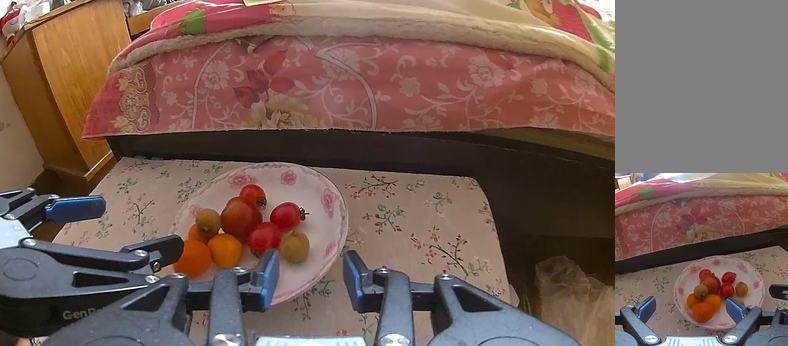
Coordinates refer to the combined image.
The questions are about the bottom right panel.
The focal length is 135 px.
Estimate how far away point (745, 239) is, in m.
0.348
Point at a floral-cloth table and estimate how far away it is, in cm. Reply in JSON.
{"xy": [629, 287], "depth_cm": 33.3}
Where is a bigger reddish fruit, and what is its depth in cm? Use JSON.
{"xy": [711, 284], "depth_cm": 25.5}
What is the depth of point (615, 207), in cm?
28.7
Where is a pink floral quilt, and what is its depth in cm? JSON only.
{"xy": [692, 222], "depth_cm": 32.2}
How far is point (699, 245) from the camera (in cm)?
35.1
